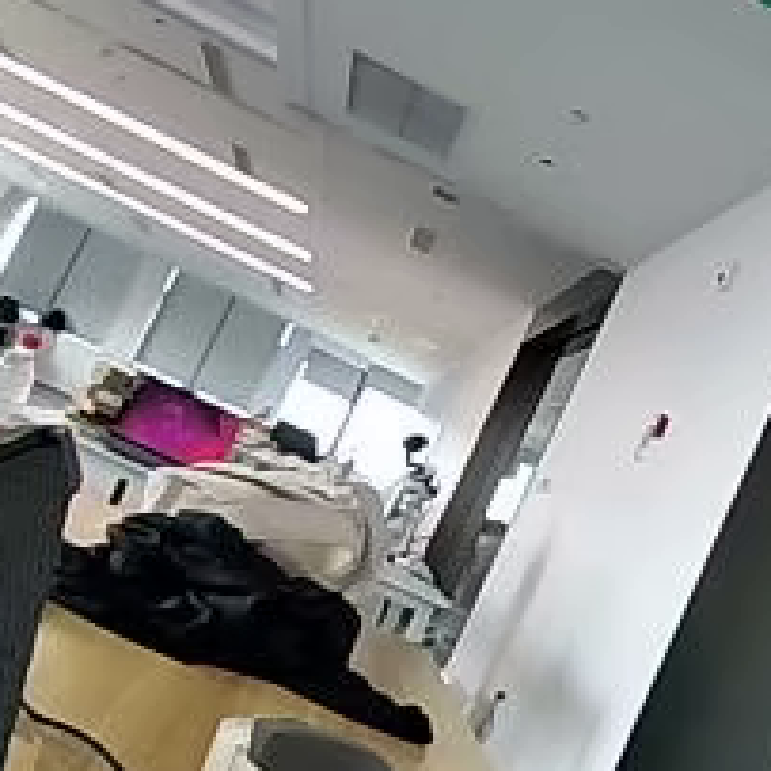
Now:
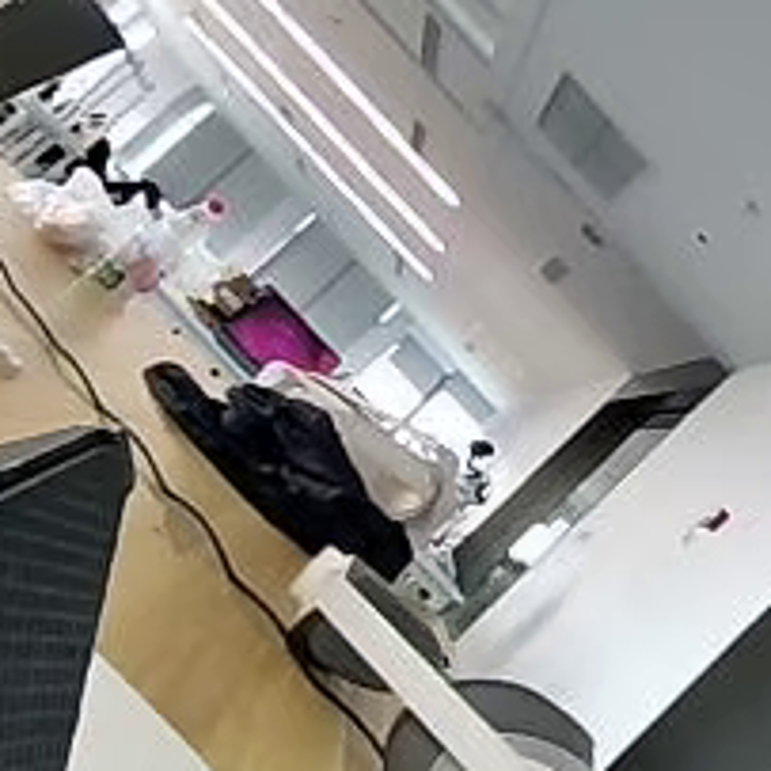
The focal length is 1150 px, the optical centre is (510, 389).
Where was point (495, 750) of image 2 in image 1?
out of view
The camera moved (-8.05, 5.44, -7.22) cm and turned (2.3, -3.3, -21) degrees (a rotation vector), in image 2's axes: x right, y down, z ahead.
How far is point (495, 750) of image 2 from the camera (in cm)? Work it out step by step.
Match in image 1: out of view, so can't triangulate
Estimated depth ≈ 63.7 cm
